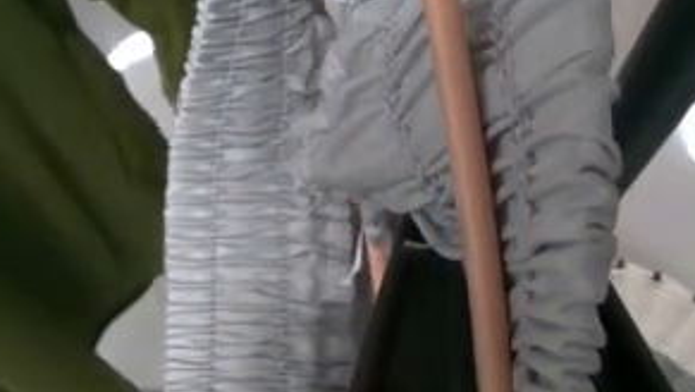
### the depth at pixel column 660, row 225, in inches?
That's 48.8 in.

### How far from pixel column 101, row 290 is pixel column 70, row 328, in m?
Close to 0.040 m.

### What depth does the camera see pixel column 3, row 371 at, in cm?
Somewhere near 47.6 cm.

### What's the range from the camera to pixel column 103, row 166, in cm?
I'd estimate 54.1 cm.

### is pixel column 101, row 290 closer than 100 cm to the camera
yes

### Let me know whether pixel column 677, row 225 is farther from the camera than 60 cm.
yes

